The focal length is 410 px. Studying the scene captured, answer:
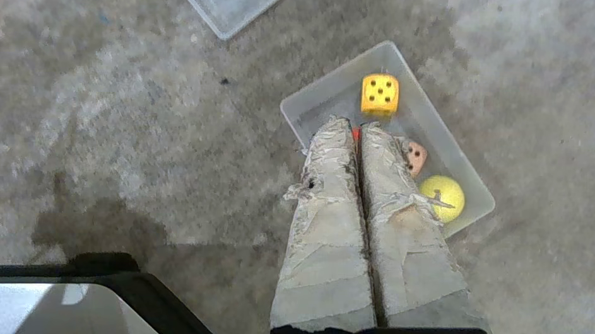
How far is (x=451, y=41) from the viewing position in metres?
0.618

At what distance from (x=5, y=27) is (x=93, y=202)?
34.5 cm

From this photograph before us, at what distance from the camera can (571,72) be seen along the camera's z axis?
0.595 meters

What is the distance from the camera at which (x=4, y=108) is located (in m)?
0.689

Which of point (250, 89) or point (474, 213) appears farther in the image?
point (250, 89)

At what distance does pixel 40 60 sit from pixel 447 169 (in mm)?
677

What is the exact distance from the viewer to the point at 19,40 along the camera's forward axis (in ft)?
2.297

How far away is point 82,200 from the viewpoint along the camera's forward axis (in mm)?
657

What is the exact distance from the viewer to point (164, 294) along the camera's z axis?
1.423 ft

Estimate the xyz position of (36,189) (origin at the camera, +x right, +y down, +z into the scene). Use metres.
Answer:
(-0.414, 0.036, 0.667)

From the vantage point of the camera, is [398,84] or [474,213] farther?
[398,84]

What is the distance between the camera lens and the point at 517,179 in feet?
1.930

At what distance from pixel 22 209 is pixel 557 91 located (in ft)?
2.809

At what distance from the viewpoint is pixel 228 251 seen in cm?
62.2

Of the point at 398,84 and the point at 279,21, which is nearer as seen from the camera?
the point at 398,84

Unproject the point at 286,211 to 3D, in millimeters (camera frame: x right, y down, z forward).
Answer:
(-17, 68, 622)

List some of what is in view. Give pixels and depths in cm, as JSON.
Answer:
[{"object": "box", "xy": [324, 111], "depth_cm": 62.7}, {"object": "yellow die", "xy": [380, 94], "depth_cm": 56.7}]

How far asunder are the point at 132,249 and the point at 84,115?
23.1 centimetres
